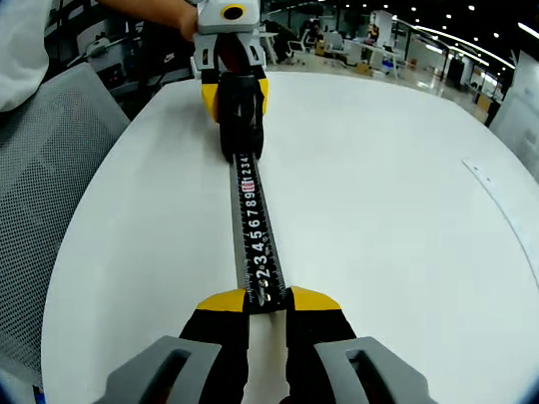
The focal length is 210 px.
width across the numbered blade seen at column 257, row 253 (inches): 1.1
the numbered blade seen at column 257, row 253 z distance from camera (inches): 5.2
